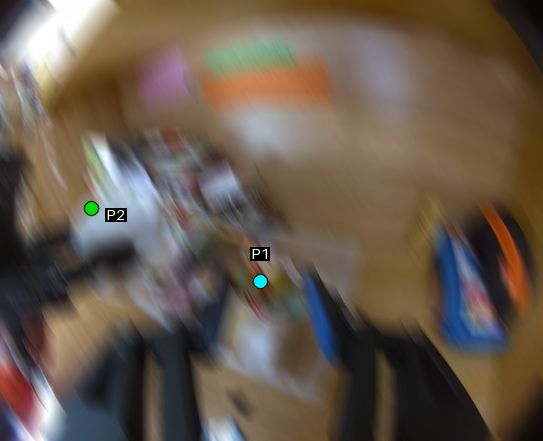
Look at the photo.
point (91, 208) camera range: 0.118 meters.
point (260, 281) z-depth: 0.111 meters.
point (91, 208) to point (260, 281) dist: 0.140 meters.
